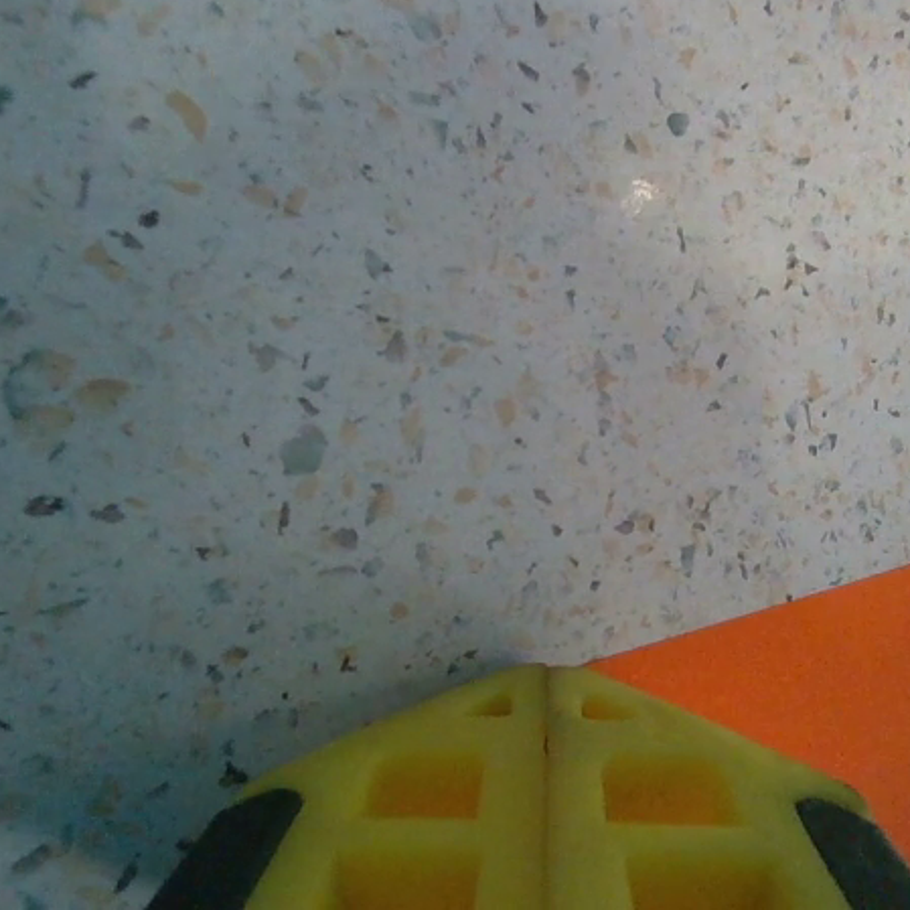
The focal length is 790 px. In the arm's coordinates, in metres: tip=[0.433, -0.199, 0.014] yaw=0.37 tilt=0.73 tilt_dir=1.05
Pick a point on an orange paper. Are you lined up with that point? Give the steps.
Orange paper: pixel (819, 688)
Where the gripper would land, going straight down: (533, 704)
Offset right in the image ≈ 0.053 m
Offset up in the image ≈ -0.009 m, after correcting for the viewing angle (in raw pixels, the point is above the landing spot)
Image right, in the arm's axes = (cos(yaw), sin(yaw)) = (cos(0.37), sin(0.37)) = (0.932, 0.362)
Image up, in the arm's axes = (-sin(yaw), cos(yaw)) = (-0.362, 0.932)
Move = offset right * image right + offset up * image up = 0.053 * (0.932, 0.362) + (-0.009) * (-0.362, 0.932) = (0.053, 0.011) m
New position = tip + move = (0.433, -0.199) + (0.053, 0.011) = (0.486, -0.188) m
Distance to move = sqrt(0.053^2 + 0.011^2) = 0.054 m
Lined up (within 0.02 m)? 0.054 >= 0.02, so no
